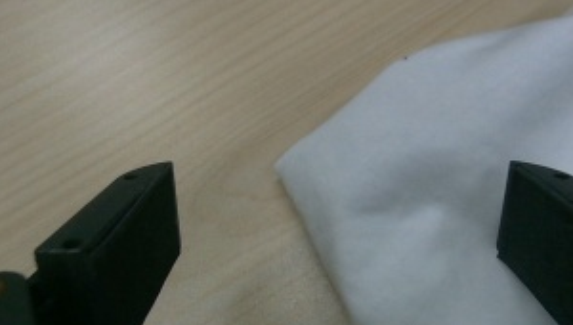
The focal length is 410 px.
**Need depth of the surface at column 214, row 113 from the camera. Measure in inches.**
~6.6 in.

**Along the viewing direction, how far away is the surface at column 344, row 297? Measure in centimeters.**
~11.4 cm.

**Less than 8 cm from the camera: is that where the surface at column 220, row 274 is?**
No.

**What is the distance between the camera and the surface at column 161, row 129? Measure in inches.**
~6.6 in.

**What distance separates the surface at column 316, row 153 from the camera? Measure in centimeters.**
~13.4 cm.

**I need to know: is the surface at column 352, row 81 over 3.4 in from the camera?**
Yes.

